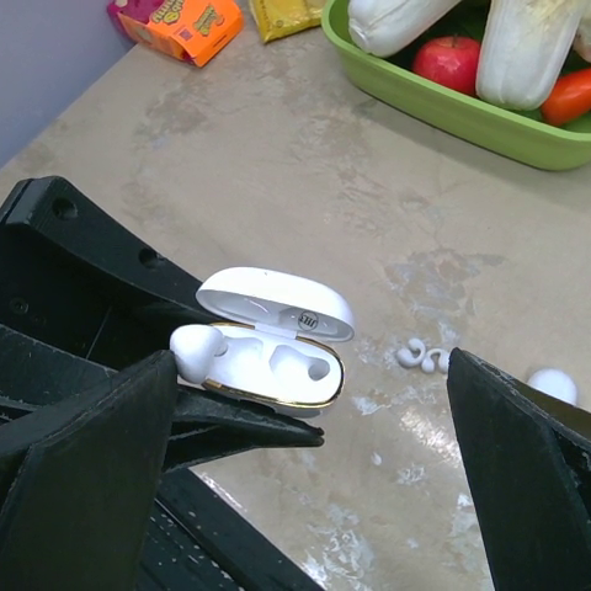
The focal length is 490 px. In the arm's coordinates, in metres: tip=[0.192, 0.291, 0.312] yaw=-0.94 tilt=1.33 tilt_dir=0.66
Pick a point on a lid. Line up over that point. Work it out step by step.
Lid: at (292, 304)
Spot straight below the gripper: (317, 371)
Gap right in the picture: about -0.005 m
Gap up in the picture: about 0.016 m
Picture right, in the arm's axes = (cos(yaw), sin(yaw)) = (cos(-0.94), sin(-0.94)) = (0.590, -0.808)
Picture up, in the arm's axes = (-sin(yaw), cos(yaw)) = (0.808, 0.590)
Move = gap right * picture right + gap up * picture up = -0.005 * (0.590, -0.808) + 0.016 * (0.808, 0.590) = (0.010, 0.013) m
New position = tip + move = (0.192, 0.291) + (0.010, 0.013) = (0.202, 0.304) m
Distance to move = sqrt(0.010^2 + 0.013^2) = 0.016 m
Already lined up (within 0.02 m)? 0.016 < 0.02, so yes
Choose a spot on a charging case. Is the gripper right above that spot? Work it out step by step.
Charging case: at (276, 363)
Spot straight below the gripper: (317, 371)
Gap right in the picture: about -0.013 m
Gap up in the picture: about 0.004 m
Picture right, in the arm's axes = (cos(yaw), sin(yaw)) = (cos(-0.94), sin(-0.94)) = (0.590, -0.808)
Picture up, in the arm's axes = (-sin(yaw), cos(yaw)) = (0.808, 0.590)
Move = gap right * picture right + gap up * picture up = -0.013 * (0.590, -0.808) + 0.004 * (0.808, 0.590) = (-0.004, 0.013) m
New position = tip + move = (0.192, 0.291) + (-0.004, 0.013) = (0.188, 0.304) m
Distance to move = sqrt((-0.004)^2 + 0.013^2) = 0.014 m
Lined up (within 0.02 m)? 0.014 < 0.02, so yes
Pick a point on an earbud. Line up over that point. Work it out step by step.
Earbud: at (197, 344)
Spot straight below the gripper: (317, 371)
Gap right in the picture: about -0.035 m
Gap up in the picture: about 0.006 m
Picture right, in the arm's axes = (cos(yaw), sin(yaw)) = (cos(-0.94), sin(-0.94)) = (0.590, -0.808)
Picture up, in the arm's axes = (-sin(yaw), cos(yaw)) = (0.808, 0.590)
Move = gap right * picture right + gap up * picture up = -0.035 * (0.590, -0.808) + 0.006 * (0.808, 0.590) = (-0.016, 0.032) m
New position = tip + move = (0.192, 0.291) + (-0.016, 0.032) = (0.176, 0.323) m
Distance to move = sqrt((-0.016)^2 + 0.032^2) = 0.036 m
Already lined up (within 0.02 m)? 0.036 >= 0.02, so no
